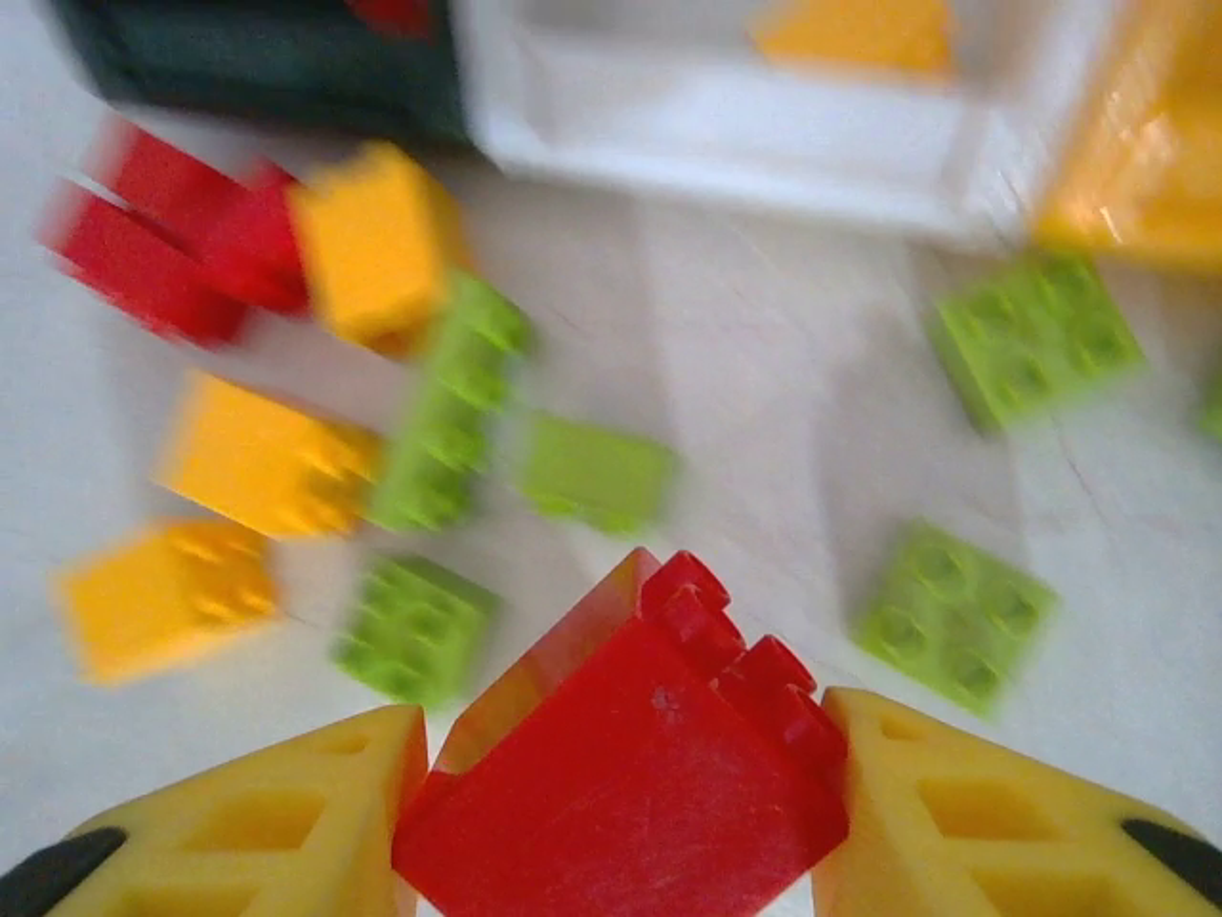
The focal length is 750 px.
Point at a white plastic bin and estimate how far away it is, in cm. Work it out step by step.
Location: (634, 94)
Edges: (472, 122), (1072, 122)
Size in the image = 1072 − 472 = 600 px
Physical size ≈ 12.2 cm
Depth = focal length × physical size / size in the image = 750 × 12.2 / 600 = 15.2 cm
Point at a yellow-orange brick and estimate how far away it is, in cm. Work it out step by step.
Location: (287, 472)
Edges: (247, 526), (289, 407)
Size in the image = √((289 − 247)² + (526 − 407)²) = 126 px
Physical size ≈ 3.2 cm
Depth = focal length × physical size / size in the image = 750 × 3.2 / 126 = 19.0 cm
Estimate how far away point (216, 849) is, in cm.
6.7
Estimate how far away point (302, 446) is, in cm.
18.4
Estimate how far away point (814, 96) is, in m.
0.150
